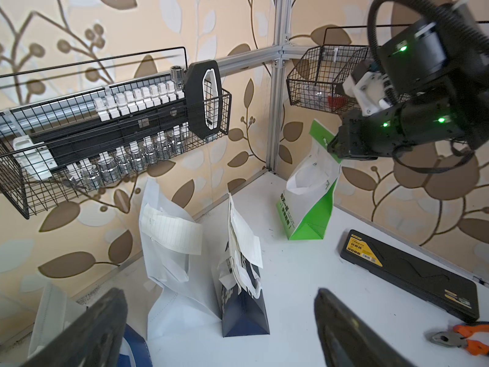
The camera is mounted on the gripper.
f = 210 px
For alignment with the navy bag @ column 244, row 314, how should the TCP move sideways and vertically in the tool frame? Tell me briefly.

Move the gripper 0.048 m right and 0.304 m down.

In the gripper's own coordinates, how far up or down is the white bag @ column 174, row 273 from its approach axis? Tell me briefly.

Go 0.205 m down.

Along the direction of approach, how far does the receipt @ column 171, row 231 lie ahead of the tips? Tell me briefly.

About 0.275 m along the axis.

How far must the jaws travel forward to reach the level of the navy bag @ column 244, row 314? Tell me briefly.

That'd be 0.184 m.

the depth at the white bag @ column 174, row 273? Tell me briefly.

0.357 m or so.

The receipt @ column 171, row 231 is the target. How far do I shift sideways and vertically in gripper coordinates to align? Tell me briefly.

The gripper should go 0.099 m left and 0.189 m down.

